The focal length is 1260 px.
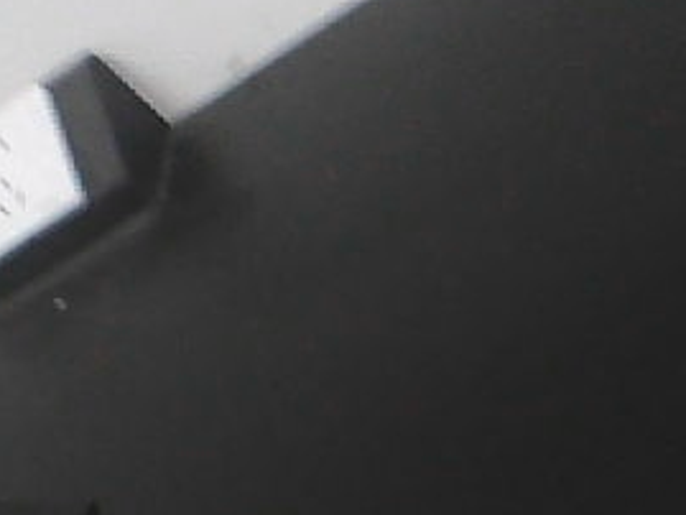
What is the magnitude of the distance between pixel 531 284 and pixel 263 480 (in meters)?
0.12

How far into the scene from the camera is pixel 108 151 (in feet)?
2.32

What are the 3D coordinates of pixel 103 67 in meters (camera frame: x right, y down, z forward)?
(-0.136, -0.109, 0.739)

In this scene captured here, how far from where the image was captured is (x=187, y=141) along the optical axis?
2.413 ft

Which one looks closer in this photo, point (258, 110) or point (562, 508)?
point (562, 508)

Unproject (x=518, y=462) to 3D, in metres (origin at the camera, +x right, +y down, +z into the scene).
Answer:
(0.055, 0.065, 0.395)

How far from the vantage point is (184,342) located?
1.903 feet

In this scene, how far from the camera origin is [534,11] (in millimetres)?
582

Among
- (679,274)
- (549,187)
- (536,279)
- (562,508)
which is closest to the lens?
(562,508)

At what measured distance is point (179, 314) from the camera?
23.70 inches

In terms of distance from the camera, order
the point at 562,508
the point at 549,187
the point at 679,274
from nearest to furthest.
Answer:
1. the point at 562,508
2. the point at 679,274
3. the point at 549,187

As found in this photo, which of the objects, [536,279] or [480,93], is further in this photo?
[480,93]

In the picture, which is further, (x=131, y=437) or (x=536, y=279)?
(x=131, y=437)

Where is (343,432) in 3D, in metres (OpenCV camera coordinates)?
(0.000, 0.064, 0.462)

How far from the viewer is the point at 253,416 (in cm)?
50.6

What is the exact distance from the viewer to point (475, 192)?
510mm

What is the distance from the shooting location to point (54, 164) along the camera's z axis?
717 mm

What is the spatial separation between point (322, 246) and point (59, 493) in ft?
0.51

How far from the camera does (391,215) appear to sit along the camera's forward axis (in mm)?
540

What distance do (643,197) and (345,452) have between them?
14.0cm

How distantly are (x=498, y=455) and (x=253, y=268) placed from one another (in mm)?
213

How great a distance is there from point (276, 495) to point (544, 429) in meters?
0.11

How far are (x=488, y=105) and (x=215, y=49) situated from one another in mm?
238
